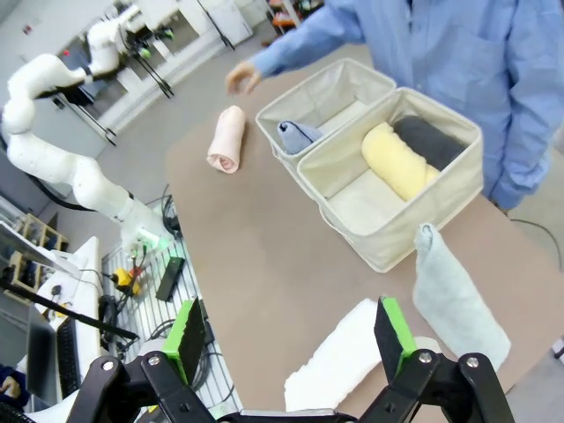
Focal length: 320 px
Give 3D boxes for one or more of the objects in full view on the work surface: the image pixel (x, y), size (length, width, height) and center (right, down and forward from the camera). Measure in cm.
light blue towel: [444, 293]; [18.0, 6.8, 20.1]; [23.8, 13.4, 35.5] cm

